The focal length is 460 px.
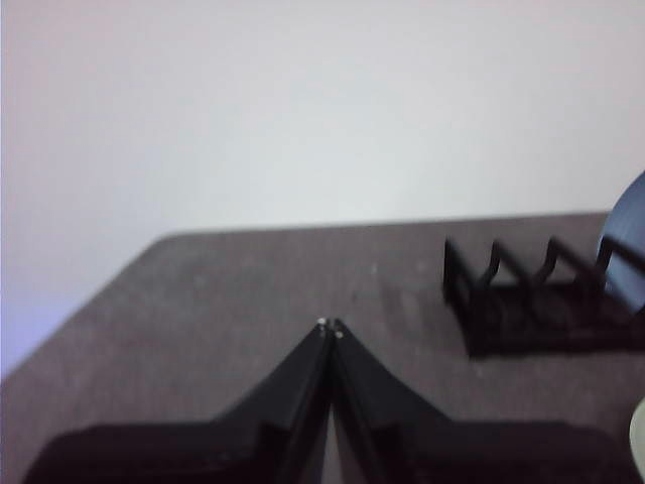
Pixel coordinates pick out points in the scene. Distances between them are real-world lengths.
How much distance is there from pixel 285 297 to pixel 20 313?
1.973 ft

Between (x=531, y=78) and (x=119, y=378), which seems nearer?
(x=119, y=378)

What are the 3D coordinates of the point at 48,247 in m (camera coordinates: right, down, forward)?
(-0.510, 0.009, 0.835)

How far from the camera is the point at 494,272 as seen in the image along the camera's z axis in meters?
0.523

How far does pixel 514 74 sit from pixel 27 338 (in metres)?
0.995

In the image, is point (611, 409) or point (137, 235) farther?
point (137, 235)

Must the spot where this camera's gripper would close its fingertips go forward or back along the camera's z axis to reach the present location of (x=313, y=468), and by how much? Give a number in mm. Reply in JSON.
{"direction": "back", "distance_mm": 28}

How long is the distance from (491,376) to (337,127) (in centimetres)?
48.7

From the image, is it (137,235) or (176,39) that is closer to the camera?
(176,39)

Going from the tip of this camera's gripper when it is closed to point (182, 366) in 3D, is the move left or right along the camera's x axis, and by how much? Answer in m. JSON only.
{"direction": "left", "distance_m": 0.149}

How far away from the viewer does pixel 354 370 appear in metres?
0.098

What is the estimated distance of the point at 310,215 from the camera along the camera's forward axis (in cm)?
82.4

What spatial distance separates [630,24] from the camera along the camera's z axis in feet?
2.291

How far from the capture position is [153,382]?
0.448 m

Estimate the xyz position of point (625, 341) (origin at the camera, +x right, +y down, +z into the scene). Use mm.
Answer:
(281, 94, 437)

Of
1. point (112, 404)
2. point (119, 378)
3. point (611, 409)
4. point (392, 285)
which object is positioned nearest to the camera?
point (611, 409)

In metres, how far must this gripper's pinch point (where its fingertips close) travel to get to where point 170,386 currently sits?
0.360

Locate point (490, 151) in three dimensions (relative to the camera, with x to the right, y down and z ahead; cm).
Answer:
(27.1, -15.4, 77.7)

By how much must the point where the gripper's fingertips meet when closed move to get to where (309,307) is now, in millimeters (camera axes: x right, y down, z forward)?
(-25, 52, 427)

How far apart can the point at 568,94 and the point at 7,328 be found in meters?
1.083

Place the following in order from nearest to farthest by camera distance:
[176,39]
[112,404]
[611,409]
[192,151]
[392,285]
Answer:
1. [611,409]
2. [112,404]
3. [392,285]
4. [176,39]
5. [192,151]

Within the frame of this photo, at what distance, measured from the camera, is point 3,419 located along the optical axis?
1.353 ft

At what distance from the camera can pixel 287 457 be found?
7.4 centimetres

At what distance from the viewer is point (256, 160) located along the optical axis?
78.8cm

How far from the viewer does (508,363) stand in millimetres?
437

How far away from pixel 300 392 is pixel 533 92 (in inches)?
30.65

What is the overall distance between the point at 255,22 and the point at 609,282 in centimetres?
61.0
